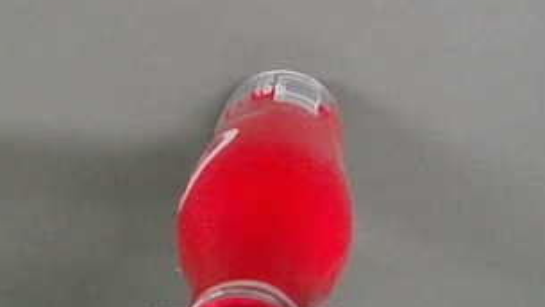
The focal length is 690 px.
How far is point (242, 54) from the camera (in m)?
0.32
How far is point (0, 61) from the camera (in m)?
0.32
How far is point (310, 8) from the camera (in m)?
0.31
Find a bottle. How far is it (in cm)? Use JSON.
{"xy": [265, 202], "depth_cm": 16.8}
